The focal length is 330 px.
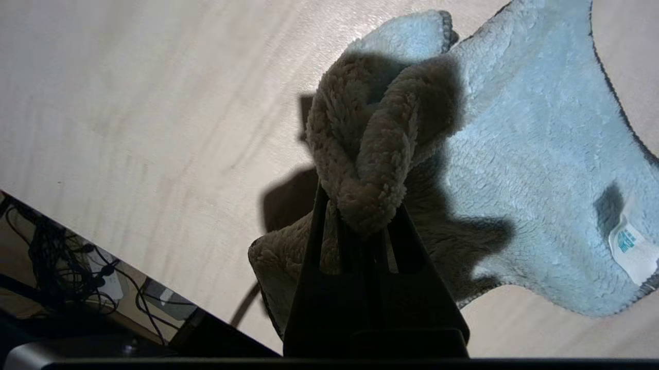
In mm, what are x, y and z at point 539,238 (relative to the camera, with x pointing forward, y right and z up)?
(167, 106, -26)

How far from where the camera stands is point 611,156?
15.9 centimetres

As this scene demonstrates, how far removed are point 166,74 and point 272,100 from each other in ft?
0.214

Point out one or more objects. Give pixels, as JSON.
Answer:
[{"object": "cloth", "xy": [370, 169]}]

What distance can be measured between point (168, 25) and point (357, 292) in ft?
0.614

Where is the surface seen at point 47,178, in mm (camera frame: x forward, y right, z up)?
(218, -185, 6)

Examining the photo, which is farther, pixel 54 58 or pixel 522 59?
pixel 54 58

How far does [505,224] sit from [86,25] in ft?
0.846

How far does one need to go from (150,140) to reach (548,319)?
0.874 ft

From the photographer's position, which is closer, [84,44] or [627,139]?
[627,139]

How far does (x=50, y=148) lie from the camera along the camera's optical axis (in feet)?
0.698

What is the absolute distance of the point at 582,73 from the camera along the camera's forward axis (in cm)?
15.1

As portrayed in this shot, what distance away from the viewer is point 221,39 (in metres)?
0.186

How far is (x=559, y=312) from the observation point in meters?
0.199

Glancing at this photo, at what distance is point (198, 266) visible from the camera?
0.219 m

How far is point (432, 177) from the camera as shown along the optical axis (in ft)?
0.546

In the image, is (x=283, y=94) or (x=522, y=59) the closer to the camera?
(x=522, y=59)

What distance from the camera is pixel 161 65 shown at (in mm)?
193
